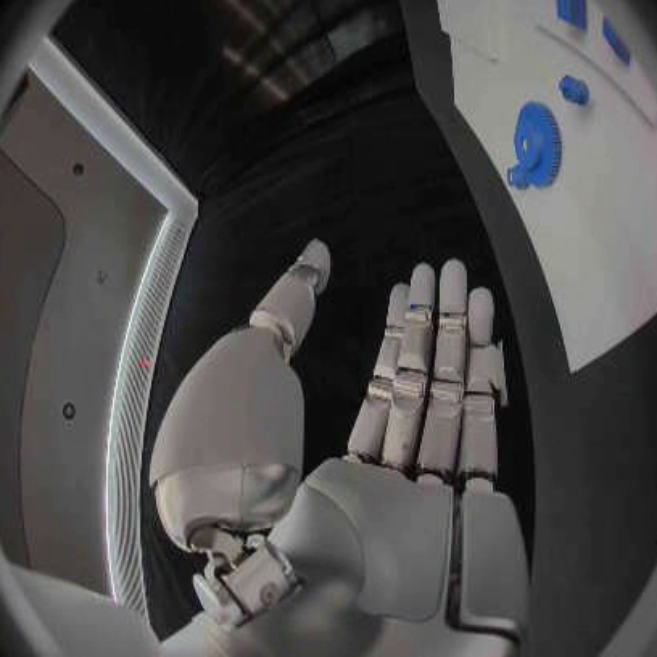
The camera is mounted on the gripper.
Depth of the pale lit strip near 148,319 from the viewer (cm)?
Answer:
~119.9 cm
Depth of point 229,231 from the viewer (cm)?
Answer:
~117.5 cm
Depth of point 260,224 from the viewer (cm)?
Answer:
~103.3 cm
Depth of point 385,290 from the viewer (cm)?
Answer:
~63.1 cm
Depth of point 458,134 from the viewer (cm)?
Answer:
~31.6 cm
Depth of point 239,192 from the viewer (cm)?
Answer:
~128.6 cm
